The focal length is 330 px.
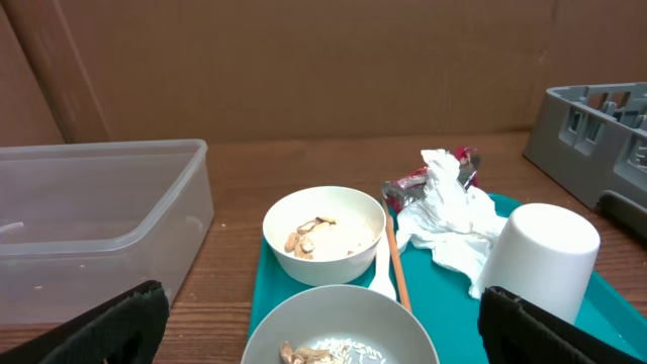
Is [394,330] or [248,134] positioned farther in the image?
[248,134]

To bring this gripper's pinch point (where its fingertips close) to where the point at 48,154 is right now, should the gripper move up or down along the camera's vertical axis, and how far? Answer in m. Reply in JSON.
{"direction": "up", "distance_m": 0.067}

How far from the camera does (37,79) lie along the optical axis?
57.1 cm

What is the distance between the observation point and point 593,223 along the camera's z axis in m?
0.37

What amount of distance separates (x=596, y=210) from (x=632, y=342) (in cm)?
19.1

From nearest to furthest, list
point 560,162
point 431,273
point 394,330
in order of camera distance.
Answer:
point 394,330, point 431,273, point 560,162

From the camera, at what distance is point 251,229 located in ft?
1.29

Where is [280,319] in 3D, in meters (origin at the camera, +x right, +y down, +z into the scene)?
(-0.031, 0.097, 0.233)

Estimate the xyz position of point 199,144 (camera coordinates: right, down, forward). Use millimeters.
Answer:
(-141, -44, 370)

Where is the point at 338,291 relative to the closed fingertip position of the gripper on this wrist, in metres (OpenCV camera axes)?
(0.011, 0.048, 0.151)

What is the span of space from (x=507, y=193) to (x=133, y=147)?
46.9cm

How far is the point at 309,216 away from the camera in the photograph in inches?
14.45

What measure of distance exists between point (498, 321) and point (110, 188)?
440mm

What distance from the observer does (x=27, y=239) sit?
388 mm

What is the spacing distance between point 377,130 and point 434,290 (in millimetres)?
359

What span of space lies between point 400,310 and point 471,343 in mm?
75

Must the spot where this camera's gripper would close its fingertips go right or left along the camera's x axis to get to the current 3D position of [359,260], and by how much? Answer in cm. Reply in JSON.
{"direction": "right", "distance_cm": 3.1}

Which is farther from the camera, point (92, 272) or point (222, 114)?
point (222, 114)

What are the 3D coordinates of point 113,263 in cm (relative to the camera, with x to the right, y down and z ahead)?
(-15.2, 5.8, 23.5)

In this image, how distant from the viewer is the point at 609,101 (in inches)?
19.03

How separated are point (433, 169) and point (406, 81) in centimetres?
27.5

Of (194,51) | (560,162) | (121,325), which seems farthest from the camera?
(194,51)

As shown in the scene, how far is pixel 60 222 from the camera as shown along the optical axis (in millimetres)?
411

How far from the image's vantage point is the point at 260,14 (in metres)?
0.51

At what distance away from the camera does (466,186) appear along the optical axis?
1.144 feet

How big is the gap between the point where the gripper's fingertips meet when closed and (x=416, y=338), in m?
0.15

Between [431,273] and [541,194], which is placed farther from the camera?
[541,194]
